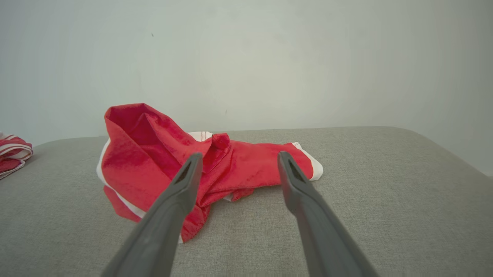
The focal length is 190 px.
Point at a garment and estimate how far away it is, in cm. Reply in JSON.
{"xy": [154, 162], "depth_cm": 20.6}
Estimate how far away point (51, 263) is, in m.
0.20
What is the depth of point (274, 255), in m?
0.19
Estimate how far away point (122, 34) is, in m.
0.55
